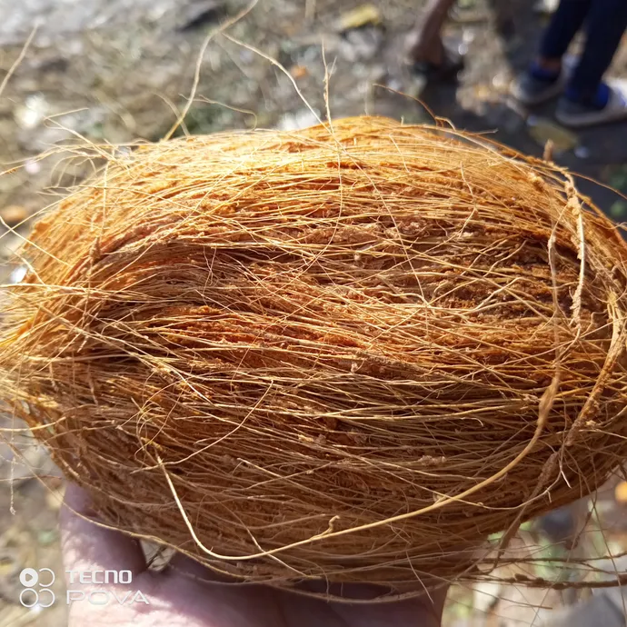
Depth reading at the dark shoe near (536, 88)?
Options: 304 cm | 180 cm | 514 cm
304 cm
